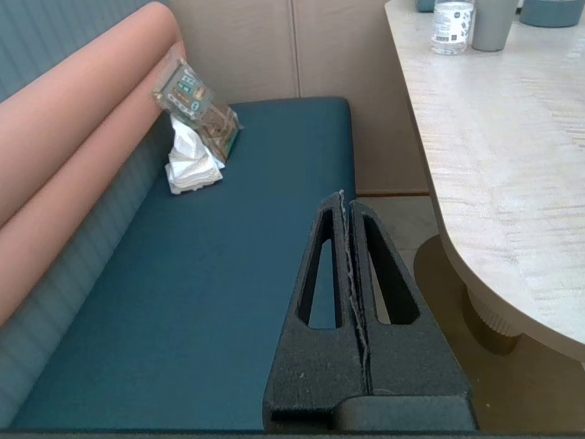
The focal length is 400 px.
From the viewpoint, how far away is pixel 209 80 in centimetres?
151.2

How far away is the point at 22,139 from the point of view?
620mm

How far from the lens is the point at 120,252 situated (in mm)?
899

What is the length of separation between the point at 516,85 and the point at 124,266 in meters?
0.83

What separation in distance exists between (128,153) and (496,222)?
796mm

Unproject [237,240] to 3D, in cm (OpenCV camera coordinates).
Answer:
(-12.1, 4.6, 88.7)

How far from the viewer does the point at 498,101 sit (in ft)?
1.93

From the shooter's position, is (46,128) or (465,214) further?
(46,128)

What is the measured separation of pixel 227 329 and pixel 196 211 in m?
0.37

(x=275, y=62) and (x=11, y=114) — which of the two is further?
(x=275, y=62)

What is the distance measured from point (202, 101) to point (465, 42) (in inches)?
27.64

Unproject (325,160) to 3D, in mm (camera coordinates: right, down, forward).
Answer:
(93, -168, 1108)

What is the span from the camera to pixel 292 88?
1.50 meters

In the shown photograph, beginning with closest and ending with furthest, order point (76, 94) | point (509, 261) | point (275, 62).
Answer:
point (509, 261) < point (76, 94) < point (275, 62)

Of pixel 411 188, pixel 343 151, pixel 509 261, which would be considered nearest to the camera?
pixel 509 261

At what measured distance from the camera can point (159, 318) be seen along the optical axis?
29.21 inches

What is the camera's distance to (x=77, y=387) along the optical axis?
65.1cm

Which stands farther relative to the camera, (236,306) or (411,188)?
(411,188)

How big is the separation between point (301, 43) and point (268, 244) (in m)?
0.86

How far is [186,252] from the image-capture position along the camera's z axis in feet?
2.87

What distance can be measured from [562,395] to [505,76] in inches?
31.28

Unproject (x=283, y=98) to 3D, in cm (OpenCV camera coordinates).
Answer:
(-3.4, -46.8, 152.4)

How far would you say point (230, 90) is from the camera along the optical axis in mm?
1536
